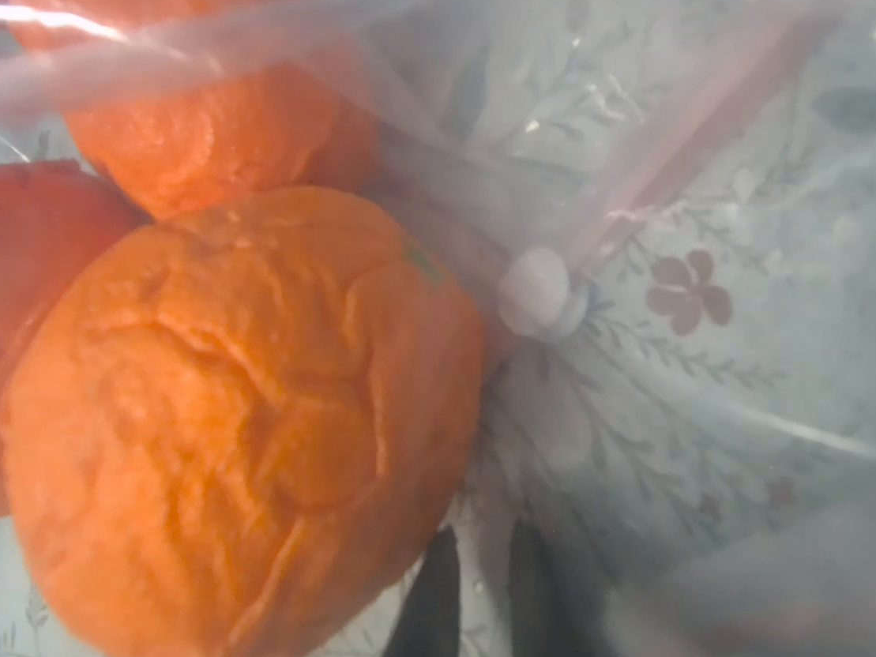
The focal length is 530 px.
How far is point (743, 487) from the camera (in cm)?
8.2
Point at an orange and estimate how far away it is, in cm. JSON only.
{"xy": [238, 413], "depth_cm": 6.6}
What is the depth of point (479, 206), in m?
0.12
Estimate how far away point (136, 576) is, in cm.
6.3
